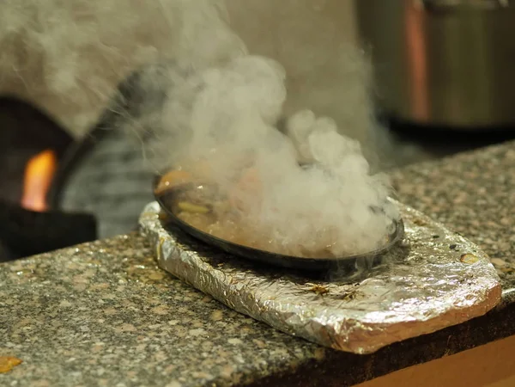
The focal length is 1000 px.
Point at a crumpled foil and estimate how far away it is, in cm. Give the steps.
Pixel: (343, 303)
Endpoints: (160, 267), (500, 295)
Apparent size = √((500 - 160)² + (295 - 267)²) = 341 px
Real size ≈ 31.8 cm
Depth = focal length · real size / apparent size = 1000 · 31.8 / 341 = 93.3 cm
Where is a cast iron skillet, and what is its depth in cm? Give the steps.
Pixel: (271, 256)
Endpoints: (168, 222), (379, 261)
Apparent size = √((379 - 168)² + (261 - 222)²) = 215 px
Real size ≈ 20.6 cm
Depth = focal length · real size / apparent size = 1000 · 20.6 / 215 = 95.8 cm
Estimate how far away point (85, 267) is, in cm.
106.2
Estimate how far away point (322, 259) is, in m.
0.944
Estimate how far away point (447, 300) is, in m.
0.908
